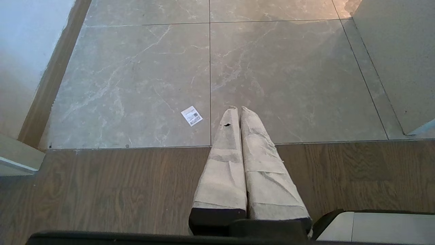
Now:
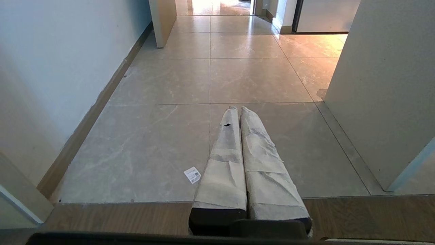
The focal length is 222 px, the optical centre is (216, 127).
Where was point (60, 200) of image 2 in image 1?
[50, 146]
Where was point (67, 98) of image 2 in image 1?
[24, 22]
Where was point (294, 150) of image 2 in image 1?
[309, 85]
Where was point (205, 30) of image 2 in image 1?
out of view
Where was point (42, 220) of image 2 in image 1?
[36, 168]
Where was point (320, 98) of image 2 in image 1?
[348, 14]
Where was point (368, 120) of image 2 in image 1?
[410, 50]
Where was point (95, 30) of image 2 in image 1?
out of view
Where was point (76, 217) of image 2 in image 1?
[70, 164]
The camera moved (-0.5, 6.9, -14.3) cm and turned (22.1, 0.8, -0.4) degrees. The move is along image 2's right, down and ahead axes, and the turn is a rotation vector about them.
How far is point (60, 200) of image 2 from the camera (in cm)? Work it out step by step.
Same point in image 1: (50, 146)
Lens distortion: small
Without the rotation = (50, 146) rotated by (-22.1, -0.8, 0.4) degrees = (25, 239)
Parallax in y = 239 - 200 = 39 px
Pixels from centre = 239 - 127 = 112 px
Depth = (focal length * move down - pixels from centre * move ahead) / parallax = (222 * 6.9 - 112 * (-14.3)) / 39 = (1531.8 - (-1601.6)) / 39 = 3133.4 / 39 = 80.3 cm
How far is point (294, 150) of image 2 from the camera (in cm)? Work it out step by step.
Same point in image 1: (309, 85)
Lens distortion: small
Without the rotation = (309, 85) rotated by (-22.1, -0.8, 0.4) degrees = (306, 172)
Parallax in y = 172 - 150 = 22 px
Pixels from centre = 172 - 127 = 45 px
Depth = (focal length * move down - pixels from centre * move ahead) / parallax = (222 * 6.9 - 45 * (-14.3)) / 22 = (1531.8 - (-643.5)) / 22 = 2175.3 / 22 = 98.9 cm
